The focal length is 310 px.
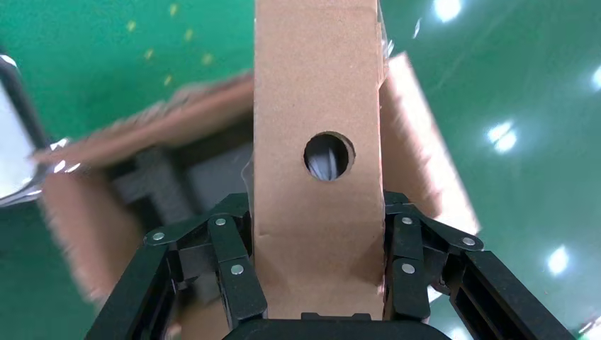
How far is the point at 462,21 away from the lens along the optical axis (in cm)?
63.6

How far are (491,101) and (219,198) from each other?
60.1cm

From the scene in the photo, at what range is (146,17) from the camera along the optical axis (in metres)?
0.532

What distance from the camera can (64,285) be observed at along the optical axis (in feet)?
1.748

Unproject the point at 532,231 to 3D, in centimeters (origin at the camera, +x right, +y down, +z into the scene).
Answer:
(51.9, 13.2, 69.0)

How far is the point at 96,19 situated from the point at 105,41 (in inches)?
1.51

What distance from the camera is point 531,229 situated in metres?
0.689

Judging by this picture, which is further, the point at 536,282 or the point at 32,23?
the point at 536,282

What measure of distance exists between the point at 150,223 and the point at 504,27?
805mm

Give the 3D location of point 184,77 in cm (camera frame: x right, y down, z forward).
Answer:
(-21.0, -17.1, 54.8)

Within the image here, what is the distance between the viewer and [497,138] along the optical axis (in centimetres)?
66.4

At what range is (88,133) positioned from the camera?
526 mm

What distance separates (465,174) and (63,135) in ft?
2.522

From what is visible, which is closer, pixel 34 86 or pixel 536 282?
pixel 34 86

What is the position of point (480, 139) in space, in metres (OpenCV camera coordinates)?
(0.381, -0.073, 0.657)

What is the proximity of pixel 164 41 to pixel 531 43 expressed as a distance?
75.4 centimetres

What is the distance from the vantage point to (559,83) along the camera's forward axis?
2.243 ft

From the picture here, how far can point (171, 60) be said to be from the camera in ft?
1.782

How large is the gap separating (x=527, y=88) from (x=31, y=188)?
3.214ft

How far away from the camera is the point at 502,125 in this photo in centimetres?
66.4
